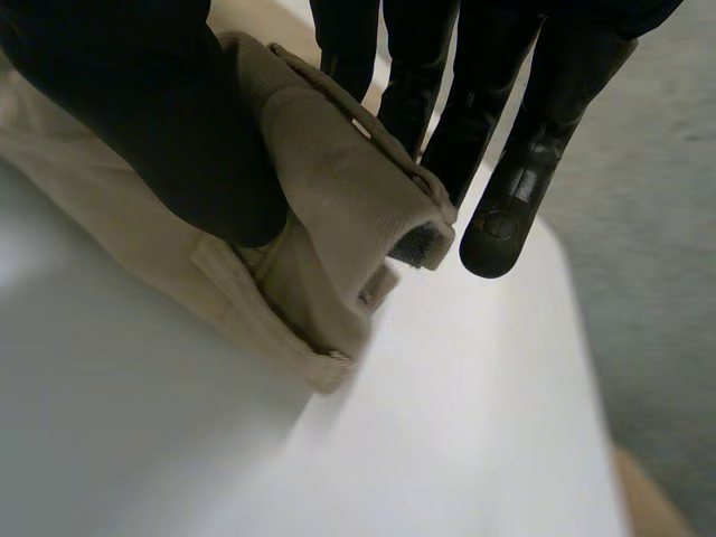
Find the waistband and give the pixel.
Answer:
(336, 190)

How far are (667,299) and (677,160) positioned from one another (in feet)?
0.705

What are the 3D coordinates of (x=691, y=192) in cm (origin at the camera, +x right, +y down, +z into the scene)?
(45.8, -9.8, 59.2)

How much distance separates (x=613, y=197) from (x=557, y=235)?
91 mm

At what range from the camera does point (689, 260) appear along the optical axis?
0.631 metres

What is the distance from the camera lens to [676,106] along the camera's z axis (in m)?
0.553

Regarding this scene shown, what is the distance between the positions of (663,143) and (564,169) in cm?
12.2

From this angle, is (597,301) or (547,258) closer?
(547,258)

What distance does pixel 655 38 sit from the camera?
0.529 metres

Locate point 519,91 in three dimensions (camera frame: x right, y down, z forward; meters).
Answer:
(0.225, -0.236, 0.595)

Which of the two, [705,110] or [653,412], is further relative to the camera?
[653,412]

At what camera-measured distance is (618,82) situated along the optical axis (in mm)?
559

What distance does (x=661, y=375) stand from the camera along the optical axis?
2.374ft

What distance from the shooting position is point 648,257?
2.122 ft

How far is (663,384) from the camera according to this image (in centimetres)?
73.0

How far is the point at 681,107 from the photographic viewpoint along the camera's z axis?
552 mm

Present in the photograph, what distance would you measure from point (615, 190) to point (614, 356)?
29.1cm
